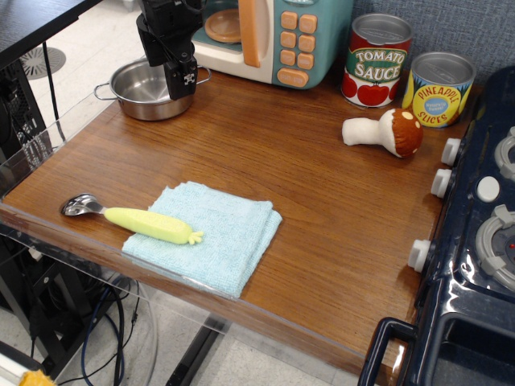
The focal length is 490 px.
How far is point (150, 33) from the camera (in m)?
0.453
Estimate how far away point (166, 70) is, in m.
0.456
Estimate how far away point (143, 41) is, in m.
0.493
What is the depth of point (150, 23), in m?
0.450
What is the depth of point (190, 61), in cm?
43.7
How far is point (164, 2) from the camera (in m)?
0.413
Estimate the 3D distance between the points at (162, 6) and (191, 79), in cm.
6.8
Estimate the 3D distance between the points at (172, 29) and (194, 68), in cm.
4.0
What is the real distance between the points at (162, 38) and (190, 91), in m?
0.065
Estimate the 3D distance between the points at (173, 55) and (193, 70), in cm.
2.9
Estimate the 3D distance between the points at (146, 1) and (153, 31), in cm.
4.3
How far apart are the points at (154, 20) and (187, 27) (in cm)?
3.4
